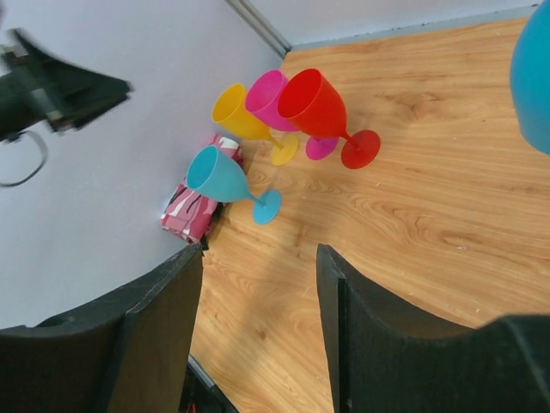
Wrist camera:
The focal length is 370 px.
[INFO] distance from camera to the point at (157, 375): 9.0 centimetres
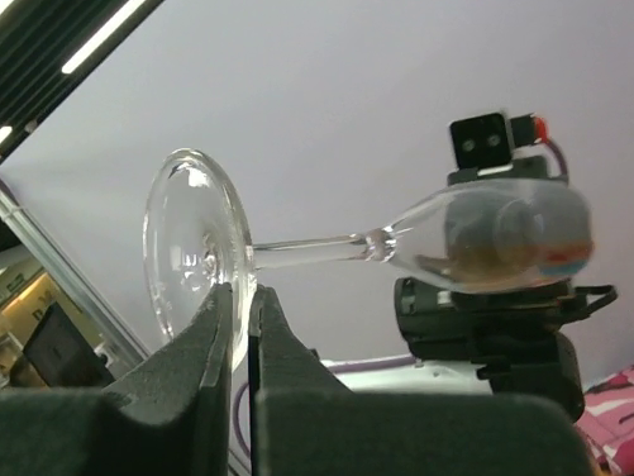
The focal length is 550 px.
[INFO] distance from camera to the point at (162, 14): 78.4 centimetres
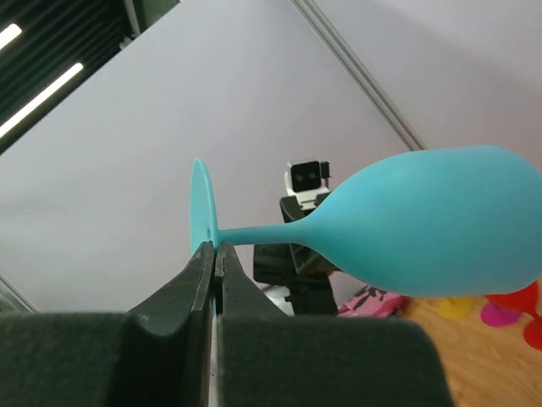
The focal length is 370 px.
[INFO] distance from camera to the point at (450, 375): 70.7 centimetres
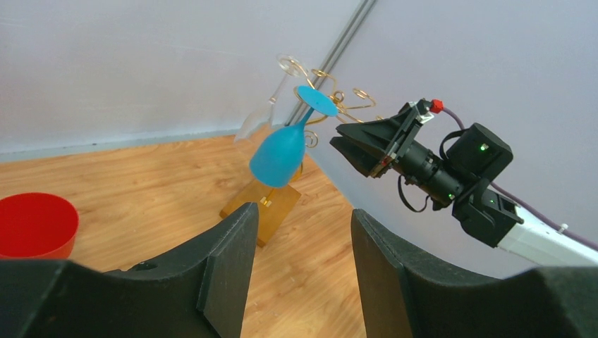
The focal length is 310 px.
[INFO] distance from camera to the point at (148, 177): 63.7 centimetres
